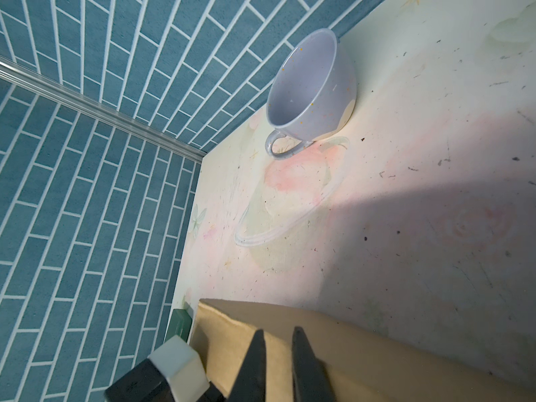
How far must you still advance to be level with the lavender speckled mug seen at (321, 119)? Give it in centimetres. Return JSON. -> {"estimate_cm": 21.8}
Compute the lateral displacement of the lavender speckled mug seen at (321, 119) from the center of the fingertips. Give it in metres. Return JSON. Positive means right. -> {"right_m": 0.056}
